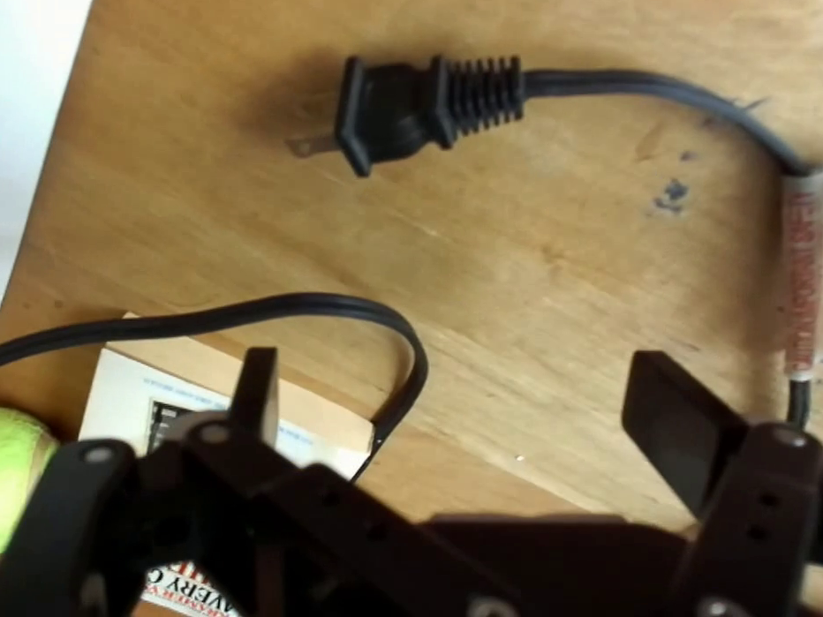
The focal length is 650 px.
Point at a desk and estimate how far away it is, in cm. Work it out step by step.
Pixel: (508, 265)
Edges: (19, 255), (777, 255)
Apparent span = 777 − 19 = 758 px
True span ≈ 24.3 cm
Depth = focal length × true span / apparent span = 650 × 24.3 / 758 = 20.8 cm
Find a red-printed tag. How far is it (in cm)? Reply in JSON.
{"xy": [804, 272], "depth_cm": 17.1}
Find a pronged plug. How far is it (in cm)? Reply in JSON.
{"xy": [399, 114], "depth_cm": 15.2}
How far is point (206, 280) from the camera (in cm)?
22.7
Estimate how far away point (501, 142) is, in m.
0.173
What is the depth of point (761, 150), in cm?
16.0
